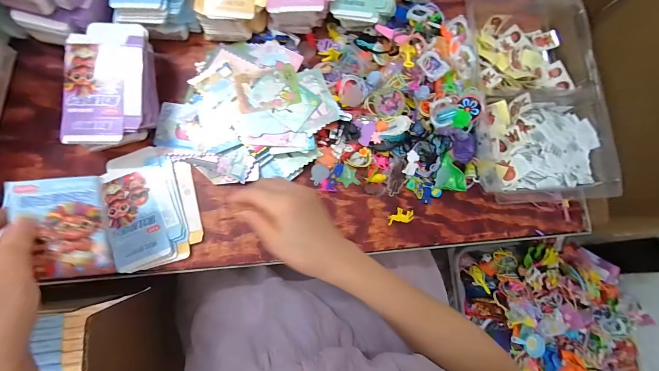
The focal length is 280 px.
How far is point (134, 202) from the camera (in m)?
0.365
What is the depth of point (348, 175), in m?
0.413
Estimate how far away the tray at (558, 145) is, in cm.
44.1
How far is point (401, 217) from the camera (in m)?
0.417
